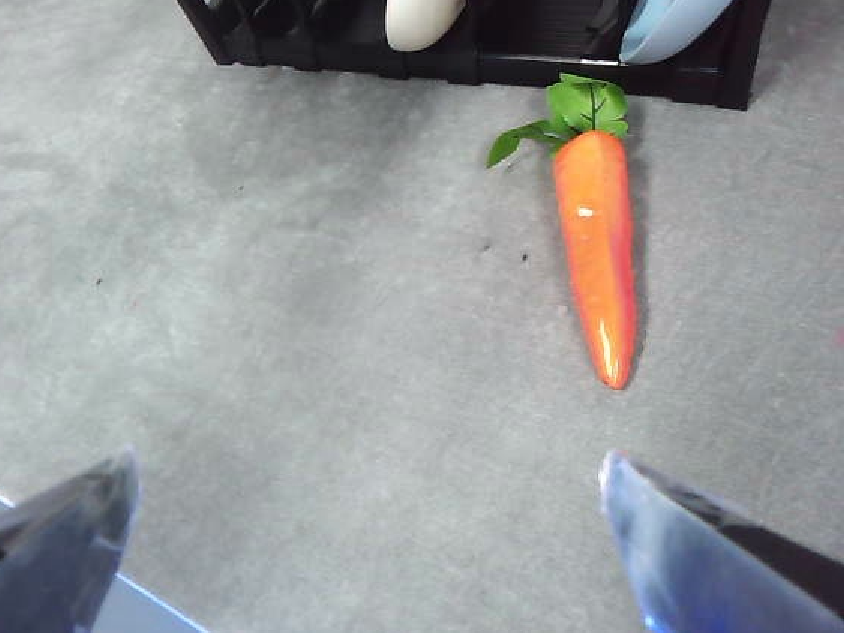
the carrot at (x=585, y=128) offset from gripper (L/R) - Right: 4.6 in.
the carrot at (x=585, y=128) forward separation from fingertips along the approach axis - 11.1 in.
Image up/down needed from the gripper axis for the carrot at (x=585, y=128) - Up.
